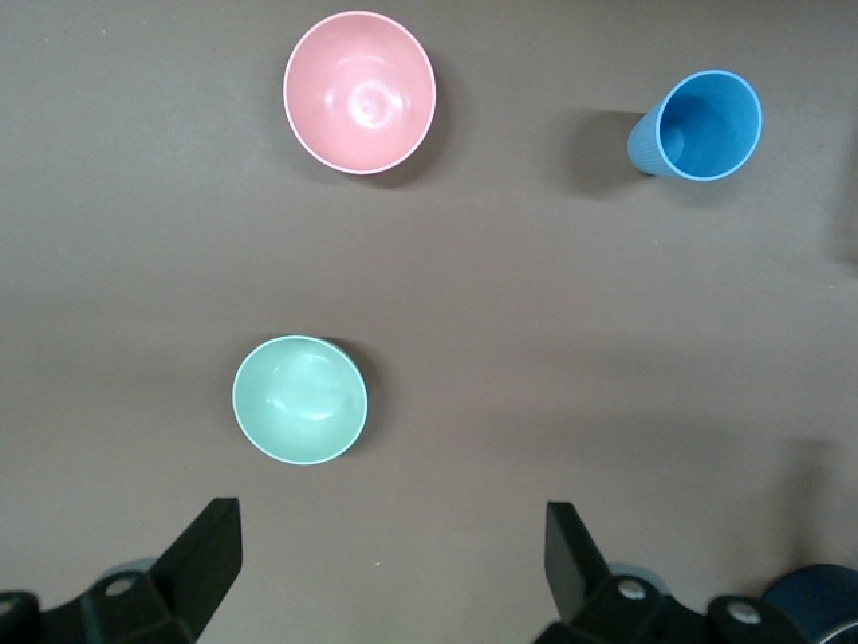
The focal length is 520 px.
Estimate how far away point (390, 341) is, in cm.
55.4
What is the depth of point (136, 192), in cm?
53.0
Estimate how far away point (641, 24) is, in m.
0.486
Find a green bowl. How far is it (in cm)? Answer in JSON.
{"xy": [299, 392], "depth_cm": 56.0}
